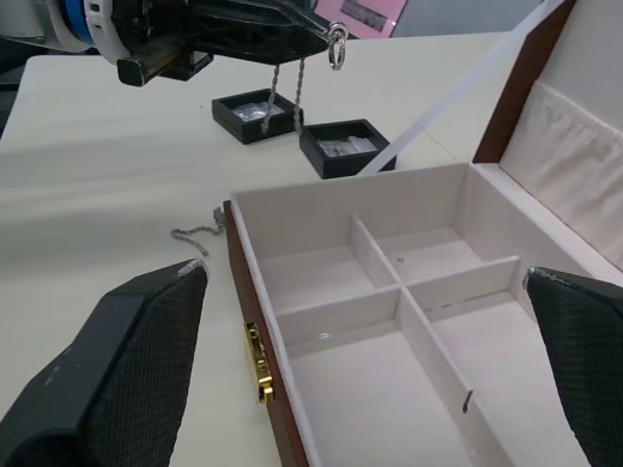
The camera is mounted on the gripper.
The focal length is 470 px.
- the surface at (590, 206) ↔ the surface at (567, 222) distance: 2 centimeters
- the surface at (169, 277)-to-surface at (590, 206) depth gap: 17 centimeters
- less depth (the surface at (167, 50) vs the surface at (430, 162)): The surface at (167, 50)
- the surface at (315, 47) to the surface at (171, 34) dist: 8 centimeters
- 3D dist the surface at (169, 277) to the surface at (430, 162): 38 centimeters
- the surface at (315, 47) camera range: 25 centimeters
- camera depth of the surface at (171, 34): 26 centimeters
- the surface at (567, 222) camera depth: 27 centimeters
